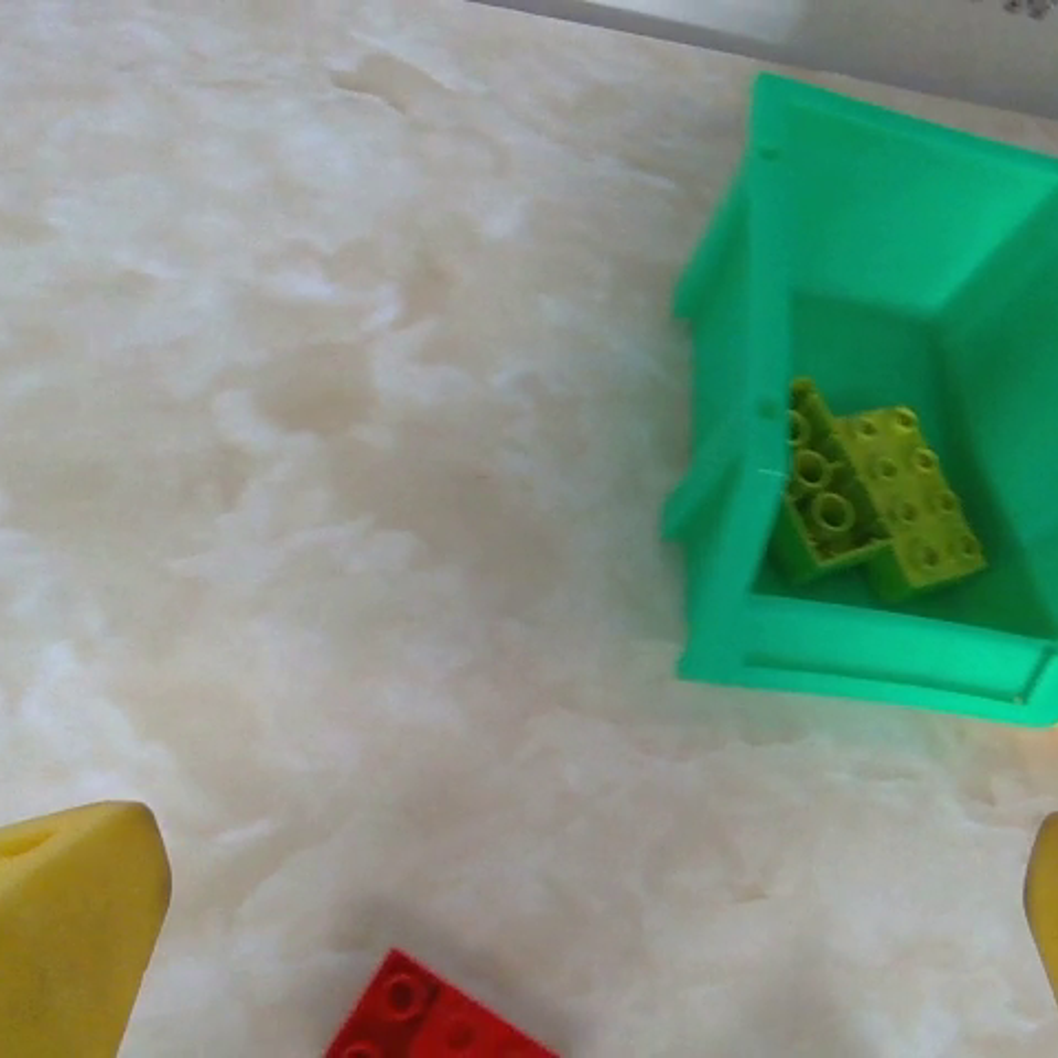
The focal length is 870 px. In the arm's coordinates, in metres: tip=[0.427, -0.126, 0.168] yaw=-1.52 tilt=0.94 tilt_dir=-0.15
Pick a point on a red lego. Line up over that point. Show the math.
Red lego: pixel (411, 1015)
Spot straight below the gripper: (434, 914)
Gap right in the image ≈ -0.006 m
Gap up in the image ≈ -0.023 m
Image right, in the arm's axes = (cos(yaw), sin(yaw)) = (cos(-1.52), sin(-1.52)) = (0.051, -0.999)
Image up, in the arm's axes = (-sin(yaw), cos(yaw)) = (0.999, 0.051)
Move = gap right × image right + gap up × image up = -0.006 × (0.051, -0.999) + (-0.023) × (0.999, 0.051) = (-0.023, 0.005) m
Goal = tip + move = (0.427, -0.126) + (-0.023, 0.005) = (0.404, -0.121) m
Length of the move = √((-0.023)² + 0.005²) = 0.024 m
Lined up before the move (within 0.02 m)? 0.024 ≥ 0.02, so no
